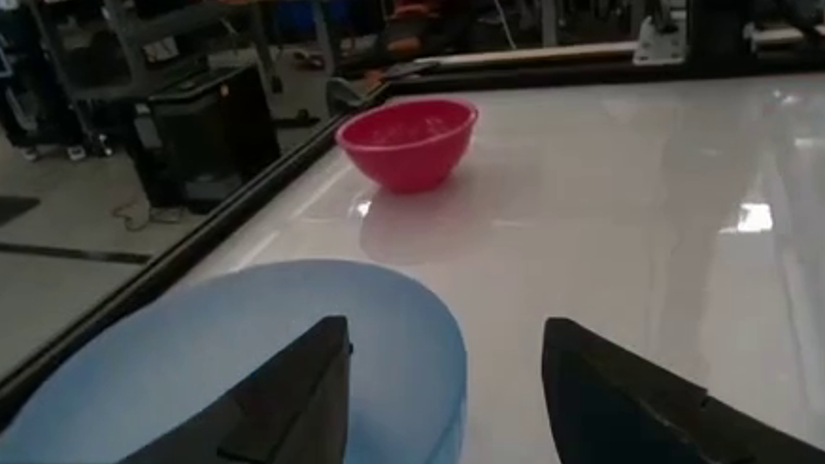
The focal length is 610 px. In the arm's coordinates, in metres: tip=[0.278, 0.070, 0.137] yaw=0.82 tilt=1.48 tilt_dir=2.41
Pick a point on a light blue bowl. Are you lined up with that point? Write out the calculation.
Light blue bowl: pixel (172, 391)
Going straight down, the gripper lands: below the image
Gap right in the image ≈ -0.134 m
Gap up in the image ≈ 0.133 m
Image right, in the arm's axes = (cos(yaw), sin(yaw)) = (cos(0.82), sin(0.82)) = (0.682, 0.731)
Image up, in the arm's axes = (-sin(yaw), cos(yaw)) = (-0.731, 0.682)
Move = gap right · image right + gap up · image up = -0.134 · (0.682, 0.731) + 0.133 · (-0.731, 0.682) = (-0.189, -0.007) m
Target = tip + move = (0.278, 0.070) + (-0.189, -0.007) = (0.089, 0.063) m
Distance to move = √((-0.189)² + (-0.007)²) = 0.189 m
Lined up (within 0.02 m)? 0.189 ≥ 0.02, so no
